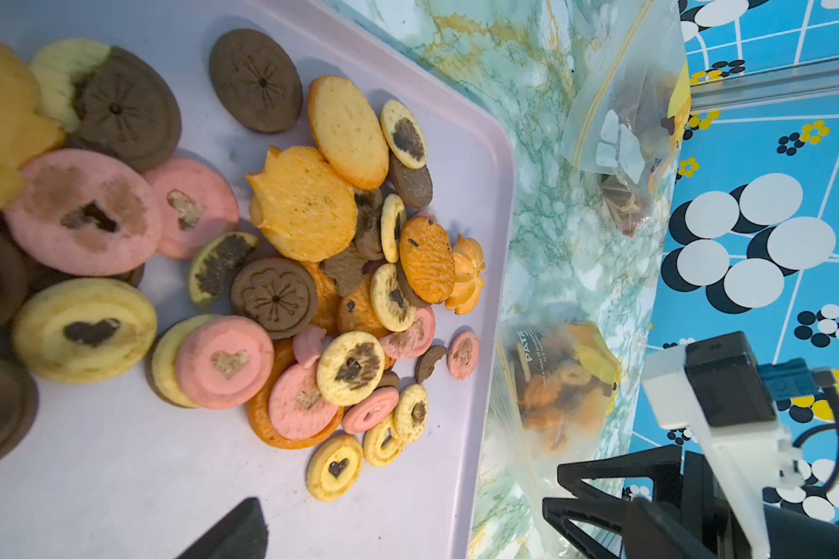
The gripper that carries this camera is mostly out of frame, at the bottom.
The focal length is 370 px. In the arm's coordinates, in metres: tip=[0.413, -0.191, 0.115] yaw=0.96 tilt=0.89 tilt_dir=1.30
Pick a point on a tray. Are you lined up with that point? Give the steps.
Tray: pixel (27, 546)
Going straight down, the gripper lands at: (282, 416)
Gap right in the image ~ -0.071 m
Gap up in the image ~ -0.019 m
Image right, in the arm's axes = (cos(yaw), sin(yaw)) = (cos(0.96), sin(0.96)) = (0.574, 0.819)
Image up, in the arm's axes = (-sin(yaw), cos(yaw)) = (-0.819, 0.574)
Move = gap right * image right + gap up * image up = -0.071 * (0.574, 0.819) + (-0.019) * (-0.819, 0.574) = (-0.025, -0.069) m
Goal = tip + move = (0.413, -0.191) + (-0.025, -0.069) = (0.388, -0.260) m
Distance to move = sqrt((-0.025)**2 + (-0.069)**2) = 0.073 m
Lined up (within 0.02 m)? 0.073 >= 0.02, so no
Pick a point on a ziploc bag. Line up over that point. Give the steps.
Ziploc bag: pixel (623, 135)
Going straight down, the gripper lands at: (282, 416)
Gap right in the image ~ 0.344 m
Gap up in the image ~ 0.149 m
Image right, in the arm's axes = (cos(yaw), sin(yaw)) = (cos(0.96), sin(0.96)) = (0.574, 0.819)
Image up, in the arm's axes = (-sin(yaw), cos(yaw)) = (-0.819, 0.574)
Move = gap right * image right + gap up * image up = 0.344 * (0.574, 0.819) + 0.149 * (-0.819, 0.574) = (0.075, 0.367) m
Goal = tip + move = (0.413, -0.191) + (0.075, 0.367) = (0.488, 0.176) m
Distance to move = sqrt(0.075**2 + 0.367**2) = 0.375 m
Lined up already (within 0.02 m)? 0.375 >= 0.02, so no
